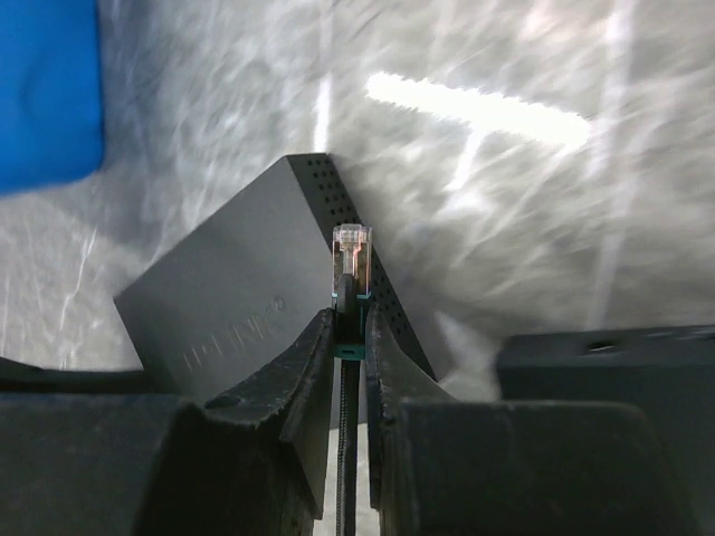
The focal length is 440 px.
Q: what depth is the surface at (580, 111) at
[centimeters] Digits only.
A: 12.2
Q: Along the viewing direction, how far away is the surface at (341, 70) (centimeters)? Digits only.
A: 16.0
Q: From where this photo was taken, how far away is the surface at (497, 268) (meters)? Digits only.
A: 0.146
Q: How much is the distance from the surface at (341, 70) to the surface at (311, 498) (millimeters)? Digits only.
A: 142
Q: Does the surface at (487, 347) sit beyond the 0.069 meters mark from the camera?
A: Yes.
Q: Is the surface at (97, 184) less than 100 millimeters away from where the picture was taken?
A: No.
